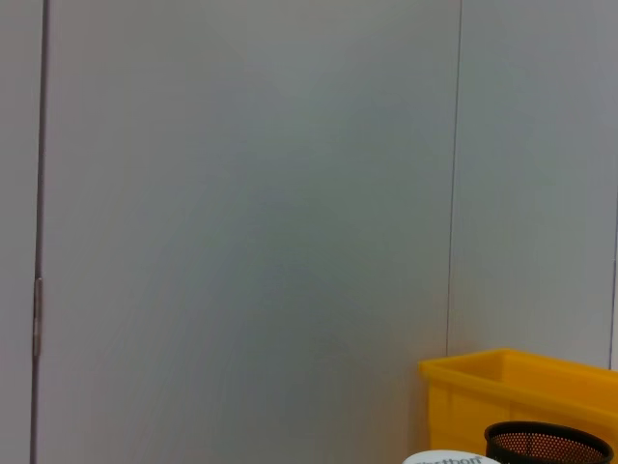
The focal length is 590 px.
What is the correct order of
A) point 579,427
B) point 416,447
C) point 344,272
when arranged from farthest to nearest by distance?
point 416,447 → point 344,272 → point 579,427

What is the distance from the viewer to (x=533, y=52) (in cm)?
68.1

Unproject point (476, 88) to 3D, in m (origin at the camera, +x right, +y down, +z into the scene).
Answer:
(0.180, -0.151, 0.613)

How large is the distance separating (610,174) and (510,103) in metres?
0.277

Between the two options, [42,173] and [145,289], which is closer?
[42,173]

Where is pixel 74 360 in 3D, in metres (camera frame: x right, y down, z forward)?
(-0.137, 0.076, 0.358)

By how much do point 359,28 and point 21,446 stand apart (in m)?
0.395

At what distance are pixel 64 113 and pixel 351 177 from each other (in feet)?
0.787

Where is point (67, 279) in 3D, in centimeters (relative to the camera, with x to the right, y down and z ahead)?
(-14.0, 2.7, 35.3)

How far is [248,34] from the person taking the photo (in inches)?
16.81

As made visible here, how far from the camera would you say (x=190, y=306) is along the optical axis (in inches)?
16.01

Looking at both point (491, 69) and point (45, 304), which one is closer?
point (45, 304)

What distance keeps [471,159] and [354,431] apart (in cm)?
29.8

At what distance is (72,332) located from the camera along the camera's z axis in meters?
0.357

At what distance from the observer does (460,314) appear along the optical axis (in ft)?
2.015

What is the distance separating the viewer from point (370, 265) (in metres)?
0.522

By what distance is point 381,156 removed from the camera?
52.5 cm

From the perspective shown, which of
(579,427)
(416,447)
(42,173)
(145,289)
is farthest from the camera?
(416,447)

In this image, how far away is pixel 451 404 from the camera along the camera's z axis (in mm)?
527

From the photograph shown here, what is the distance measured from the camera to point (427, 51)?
558mm

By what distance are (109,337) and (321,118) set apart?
23.4cm

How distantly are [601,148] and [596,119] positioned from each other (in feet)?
0.137

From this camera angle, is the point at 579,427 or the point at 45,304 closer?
the point at 45,304
